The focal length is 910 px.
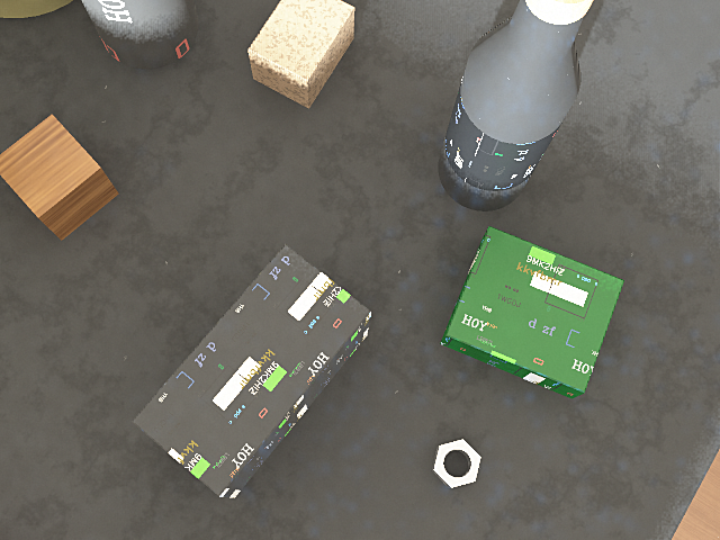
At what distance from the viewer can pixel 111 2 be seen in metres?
0.534

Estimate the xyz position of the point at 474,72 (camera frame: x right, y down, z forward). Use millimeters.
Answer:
(59, -101, 467)

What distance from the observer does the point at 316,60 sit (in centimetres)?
58.0

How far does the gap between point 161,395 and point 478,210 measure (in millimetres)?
240

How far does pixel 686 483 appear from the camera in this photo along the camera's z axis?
0.560 m

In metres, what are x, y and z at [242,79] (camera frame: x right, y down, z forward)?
(-0.080, -0.130, 0.621)

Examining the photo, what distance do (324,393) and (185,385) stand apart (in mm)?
106

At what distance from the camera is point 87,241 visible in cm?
59.0

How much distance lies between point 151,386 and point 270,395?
0.111 m

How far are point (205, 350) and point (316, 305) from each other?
6.6 centimetres

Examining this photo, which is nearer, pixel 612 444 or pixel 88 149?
pixel 612 444

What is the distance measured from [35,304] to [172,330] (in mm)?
89

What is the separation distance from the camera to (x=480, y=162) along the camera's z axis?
20.71 inches

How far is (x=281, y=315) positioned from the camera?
504 mm

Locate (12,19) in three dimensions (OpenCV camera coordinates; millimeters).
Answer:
(-239, -172, 628)

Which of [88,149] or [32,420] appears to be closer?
[32,420]

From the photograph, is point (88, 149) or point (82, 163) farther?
point (88, 149)

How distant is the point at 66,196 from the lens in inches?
21.60

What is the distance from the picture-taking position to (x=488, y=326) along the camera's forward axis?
55.0cm

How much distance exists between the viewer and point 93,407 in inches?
22.16

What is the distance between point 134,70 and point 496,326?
30.0 cm
